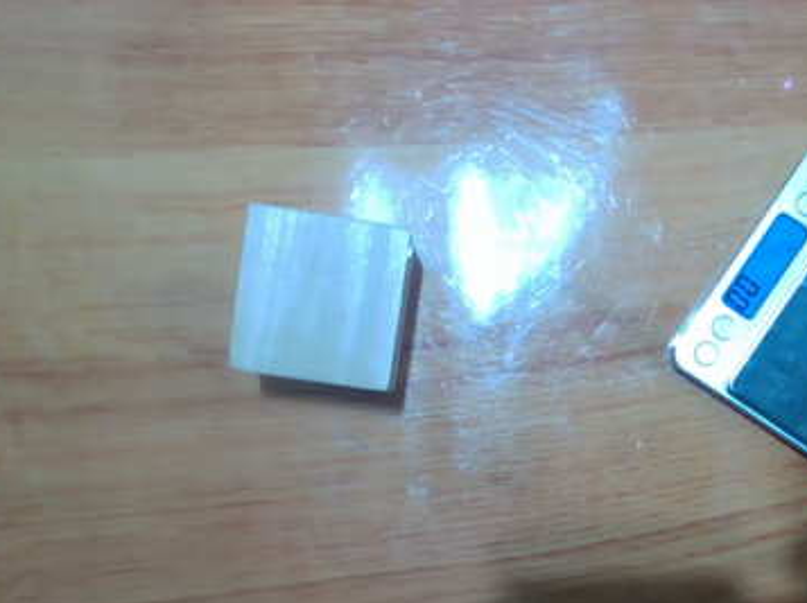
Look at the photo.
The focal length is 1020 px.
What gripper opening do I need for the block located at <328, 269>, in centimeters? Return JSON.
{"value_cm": 6.1}
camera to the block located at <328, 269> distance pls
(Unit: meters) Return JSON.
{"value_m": 0.373}
